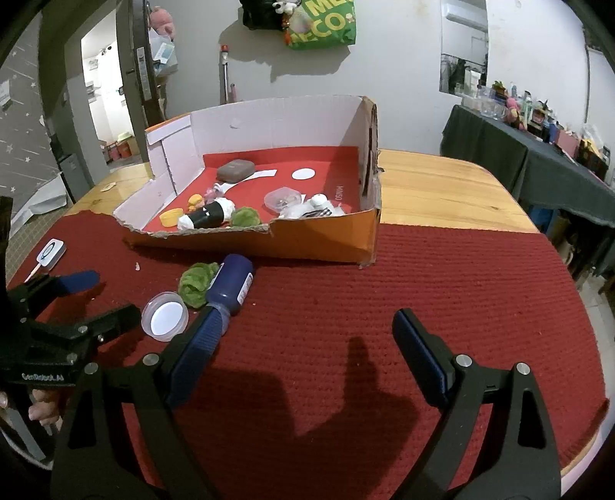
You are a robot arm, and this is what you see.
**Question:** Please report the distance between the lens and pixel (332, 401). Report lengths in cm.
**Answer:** 11.2 cm

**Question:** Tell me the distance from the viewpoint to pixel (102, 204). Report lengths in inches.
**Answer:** 13.4 in

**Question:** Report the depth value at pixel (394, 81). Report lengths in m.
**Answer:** 0.905 m

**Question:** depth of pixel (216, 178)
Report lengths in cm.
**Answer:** 31.1 cm

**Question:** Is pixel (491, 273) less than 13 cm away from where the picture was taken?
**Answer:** No

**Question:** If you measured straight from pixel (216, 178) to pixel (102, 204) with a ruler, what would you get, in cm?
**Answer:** 27.8 cm

